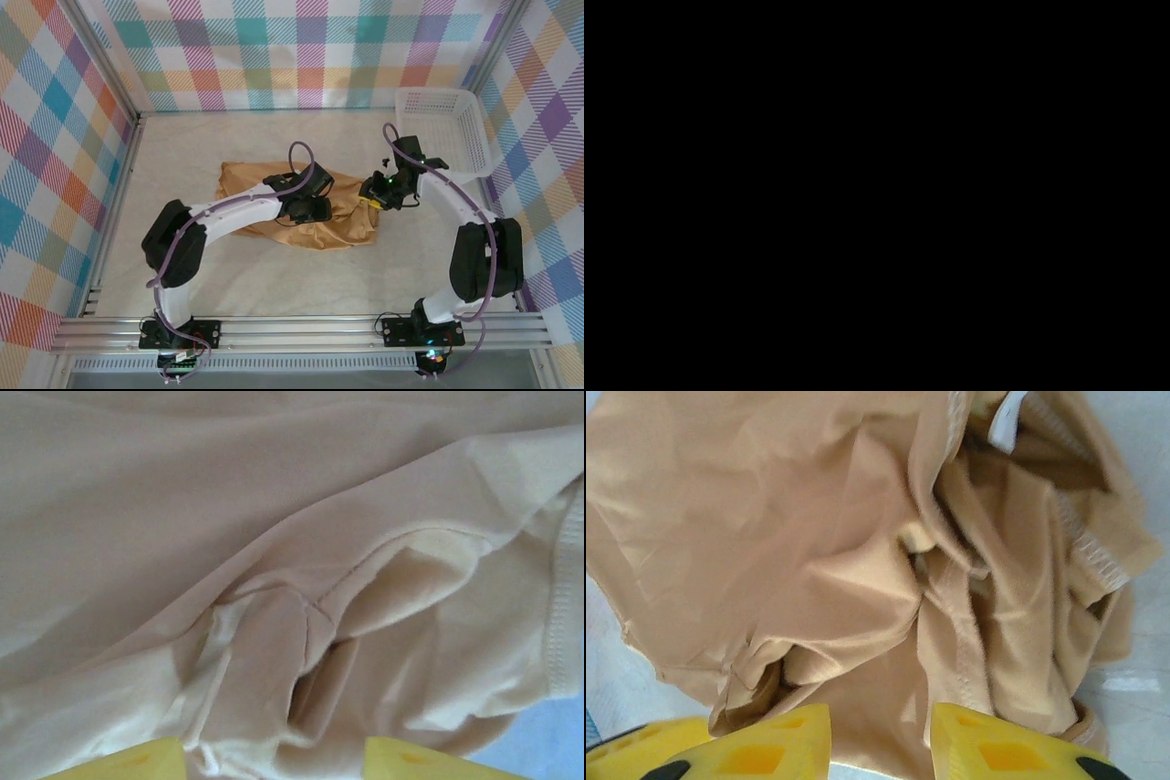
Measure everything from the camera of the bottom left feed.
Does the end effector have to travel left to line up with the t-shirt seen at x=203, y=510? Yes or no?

yes

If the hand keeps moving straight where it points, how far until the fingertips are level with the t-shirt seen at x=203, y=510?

0.093 metres

